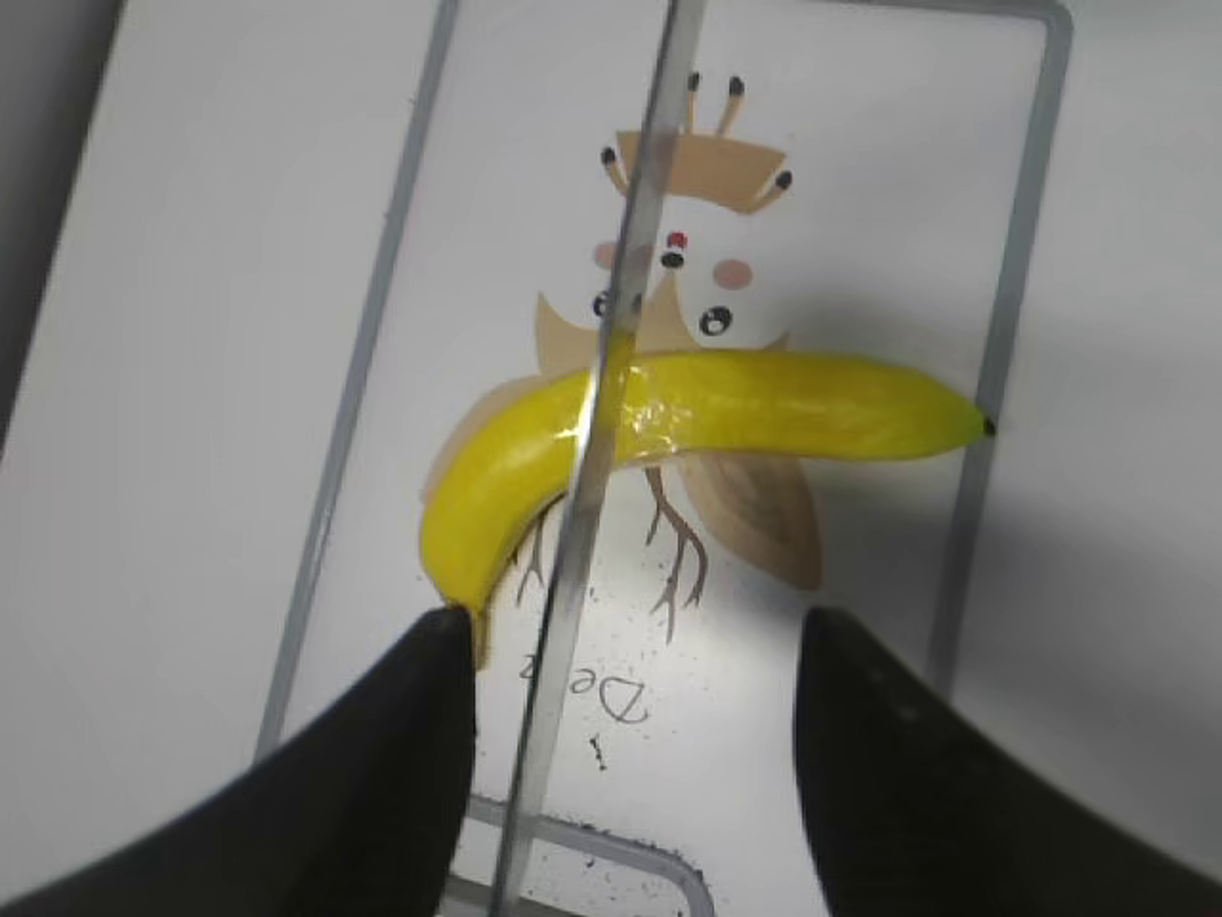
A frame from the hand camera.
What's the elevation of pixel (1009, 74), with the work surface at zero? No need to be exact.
roughly 0 inches
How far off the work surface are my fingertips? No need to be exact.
roughly 8 inches
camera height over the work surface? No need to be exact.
roughly 12 inches
